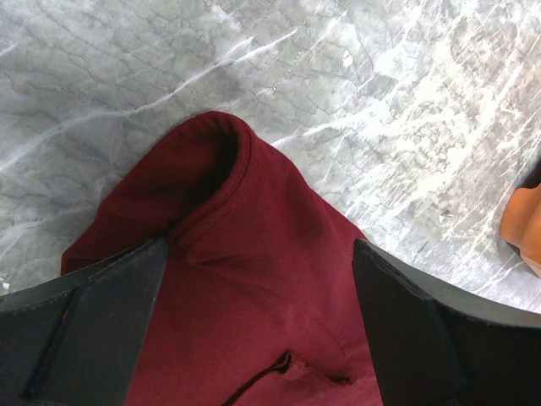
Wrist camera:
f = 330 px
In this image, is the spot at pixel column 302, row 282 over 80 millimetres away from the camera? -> yes
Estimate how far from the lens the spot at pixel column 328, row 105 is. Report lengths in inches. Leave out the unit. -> 6.7
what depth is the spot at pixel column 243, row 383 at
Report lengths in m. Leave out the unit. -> 0.227
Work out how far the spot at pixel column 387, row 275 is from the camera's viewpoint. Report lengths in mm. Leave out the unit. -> 102
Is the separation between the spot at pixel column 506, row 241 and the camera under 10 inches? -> no
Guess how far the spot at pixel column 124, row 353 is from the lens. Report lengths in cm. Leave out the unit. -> 11.1
